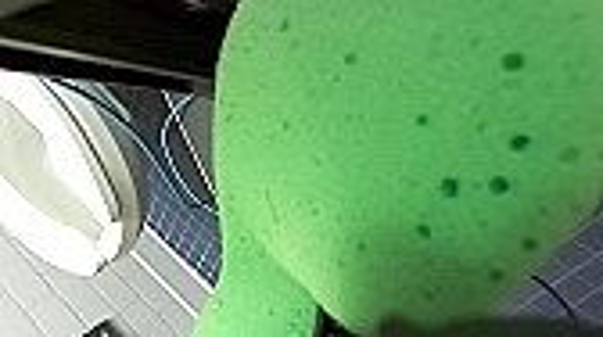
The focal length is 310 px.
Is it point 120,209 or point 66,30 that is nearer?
point 66,30

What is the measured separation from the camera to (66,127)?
18.17 inches

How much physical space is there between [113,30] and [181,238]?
40.15 inches

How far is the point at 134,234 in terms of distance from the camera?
1.804 feet

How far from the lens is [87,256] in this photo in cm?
57.5

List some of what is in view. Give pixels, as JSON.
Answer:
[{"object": "dark floor", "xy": [181, 227]}]

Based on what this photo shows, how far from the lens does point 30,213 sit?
0.624 m

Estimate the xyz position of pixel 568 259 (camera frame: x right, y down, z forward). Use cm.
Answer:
(51.3, 16.5, 57.8)

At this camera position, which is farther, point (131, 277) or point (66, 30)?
point (131, 277)

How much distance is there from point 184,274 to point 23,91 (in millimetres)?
760

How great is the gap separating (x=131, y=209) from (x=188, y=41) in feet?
1.492

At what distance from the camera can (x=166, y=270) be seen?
1.068 meters

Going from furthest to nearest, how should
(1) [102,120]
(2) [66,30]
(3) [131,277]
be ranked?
1. (3) [131,277]
2. (1) [102,120]
3. (2) [66,30]

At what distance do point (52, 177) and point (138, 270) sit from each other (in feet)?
1.609

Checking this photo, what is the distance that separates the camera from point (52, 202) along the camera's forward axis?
2.112 ft

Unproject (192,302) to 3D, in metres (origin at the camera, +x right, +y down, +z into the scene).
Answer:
(-0.331, 0.432, 1.024)

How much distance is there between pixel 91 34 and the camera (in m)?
0.109

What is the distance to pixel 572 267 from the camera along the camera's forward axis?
1.897ft
